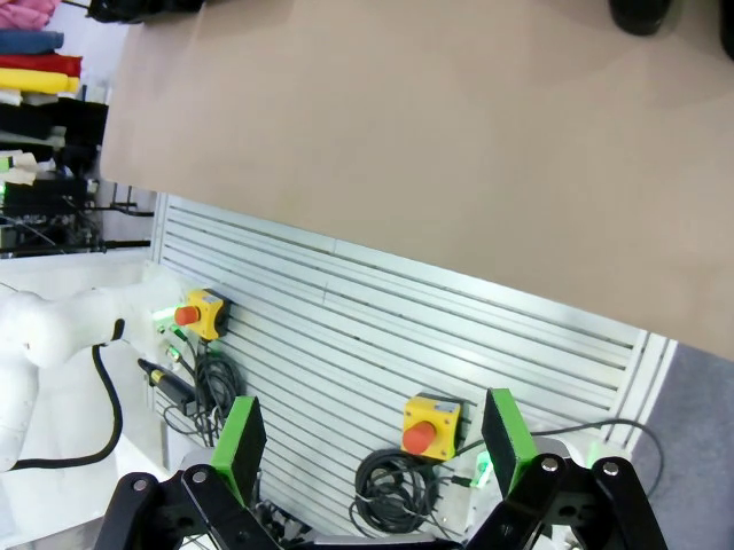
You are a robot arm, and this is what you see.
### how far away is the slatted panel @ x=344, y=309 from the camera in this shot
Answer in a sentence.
The image puts the slatted panel @ x=344, y=309 at a depth of 67.4cm.

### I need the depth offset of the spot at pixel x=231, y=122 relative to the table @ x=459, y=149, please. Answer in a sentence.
Relative to the table @ x=459, y=149, the spot at pixel x=231, y=122 is further back by 15.5cm.

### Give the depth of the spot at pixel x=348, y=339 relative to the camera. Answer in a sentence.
From the viewpoint of this photo, the spot at pixel x=348, y=339 is 67.7cm away.

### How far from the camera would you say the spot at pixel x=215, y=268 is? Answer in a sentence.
In this image, the depth of the spot at pixel x=215, y=268 is roughly 82.0cm.

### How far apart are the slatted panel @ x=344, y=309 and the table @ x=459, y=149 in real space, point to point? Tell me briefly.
Straight-line distance, the slatted panel @ x=344, y=309 to the table @ x=459, y=149: 34.1cm.

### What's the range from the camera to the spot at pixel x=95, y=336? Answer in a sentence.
The z-distance from the camera to the spot at pixel x=95, y=336 is 67.3cm.

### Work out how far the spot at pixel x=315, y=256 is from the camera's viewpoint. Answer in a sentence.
The spot at pixel x=315, y=256 is at a depth of 69.1cm.

